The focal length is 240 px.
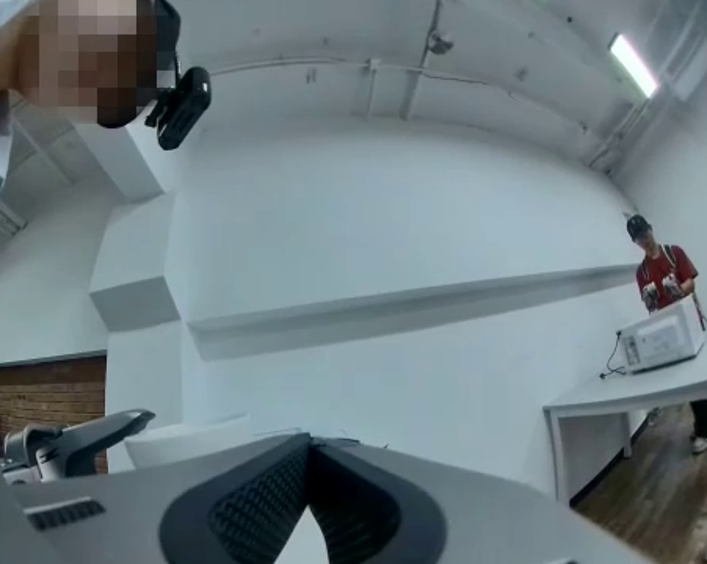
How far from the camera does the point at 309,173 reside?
53.41 inches

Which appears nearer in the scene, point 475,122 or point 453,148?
point 453,148

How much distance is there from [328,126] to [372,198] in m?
0.835

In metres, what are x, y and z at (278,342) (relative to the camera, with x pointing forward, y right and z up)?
(1.004, -0.338, -0.272)

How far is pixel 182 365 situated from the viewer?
712 millimetres

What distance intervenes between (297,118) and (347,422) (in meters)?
2.091

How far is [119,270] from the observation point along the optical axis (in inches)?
27.26

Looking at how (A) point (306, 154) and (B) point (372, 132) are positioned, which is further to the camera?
(B) point (372, 132)

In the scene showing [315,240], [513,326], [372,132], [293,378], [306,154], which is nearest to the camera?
[293,378]

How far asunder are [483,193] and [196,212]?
1.786 meters

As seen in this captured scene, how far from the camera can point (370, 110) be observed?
1736mm

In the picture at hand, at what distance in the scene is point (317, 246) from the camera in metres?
1.101

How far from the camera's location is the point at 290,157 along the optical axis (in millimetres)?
1413

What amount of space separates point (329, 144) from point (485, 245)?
1159mm

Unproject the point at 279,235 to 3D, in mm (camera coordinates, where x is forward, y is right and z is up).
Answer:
(1101, -348, 230)

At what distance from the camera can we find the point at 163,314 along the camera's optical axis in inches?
29.90

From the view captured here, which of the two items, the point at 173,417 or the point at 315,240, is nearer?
the point at 173,417

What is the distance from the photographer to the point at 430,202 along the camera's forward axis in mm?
1383

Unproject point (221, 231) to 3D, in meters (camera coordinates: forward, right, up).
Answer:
(1.063, -0.644, 0.274)

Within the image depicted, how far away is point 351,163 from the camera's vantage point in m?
1.454

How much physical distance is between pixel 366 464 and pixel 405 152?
1.860m

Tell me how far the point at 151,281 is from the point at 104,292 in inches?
9.79

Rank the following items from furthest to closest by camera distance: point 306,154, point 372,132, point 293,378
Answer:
point 372,132, point 306,154, point 293,378
